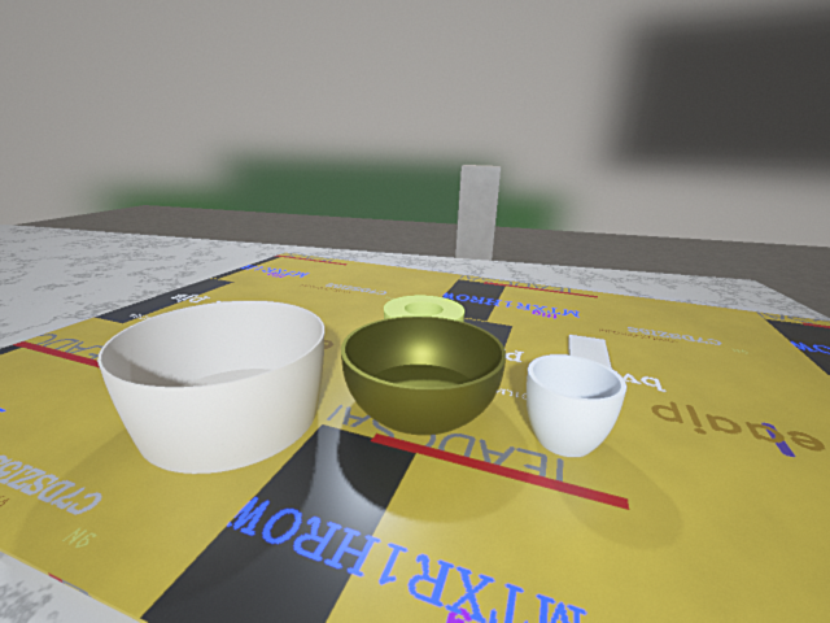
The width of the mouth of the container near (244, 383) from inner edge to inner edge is 10.2 centimeters.
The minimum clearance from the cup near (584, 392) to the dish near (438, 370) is 1.3 centimeters.
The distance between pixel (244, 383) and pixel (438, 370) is 13.2 centimeters.
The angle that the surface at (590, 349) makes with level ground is 0 deg.
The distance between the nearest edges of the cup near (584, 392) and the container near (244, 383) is 10.6 centimeters.
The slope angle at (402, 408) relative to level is 82 deg.
